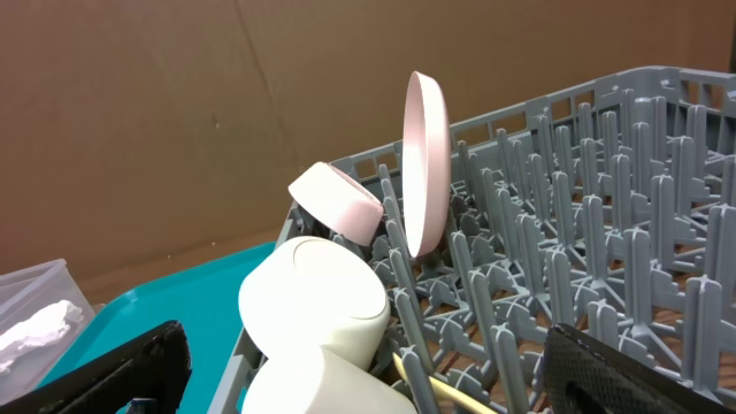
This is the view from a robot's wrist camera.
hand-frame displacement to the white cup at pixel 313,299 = left 4 cm, down 9 cm and forward 13 cm
